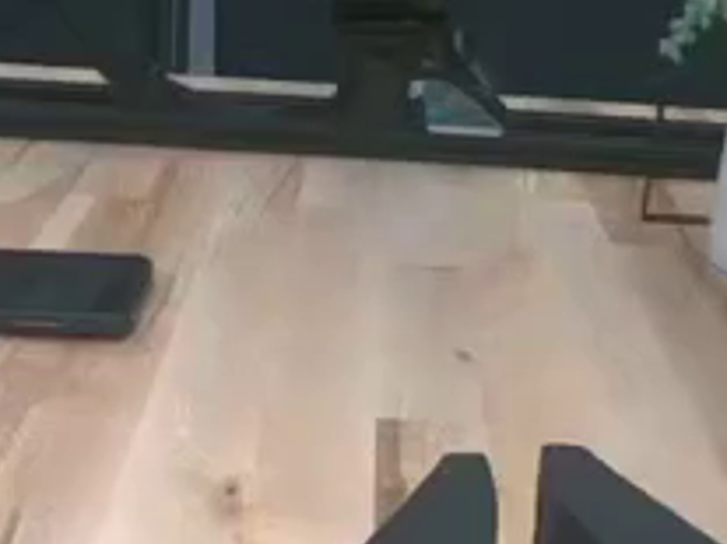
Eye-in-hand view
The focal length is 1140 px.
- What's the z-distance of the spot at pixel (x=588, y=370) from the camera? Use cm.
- About 49.5 cm.
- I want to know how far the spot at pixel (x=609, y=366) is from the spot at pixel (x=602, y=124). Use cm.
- About 32.3 cm.
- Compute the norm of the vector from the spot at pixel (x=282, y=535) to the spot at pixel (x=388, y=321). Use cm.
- About 16.9 cm.
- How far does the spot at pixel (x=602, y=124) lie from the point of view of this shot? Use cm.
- About 78.3 cm.
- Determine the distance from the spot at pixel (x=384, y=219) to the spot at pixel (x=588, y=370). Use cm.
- About 18.8 cm.
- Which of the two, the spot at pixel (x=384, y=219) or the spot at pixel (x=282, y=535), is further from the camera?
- The spot at pixel (x=384, y=219).
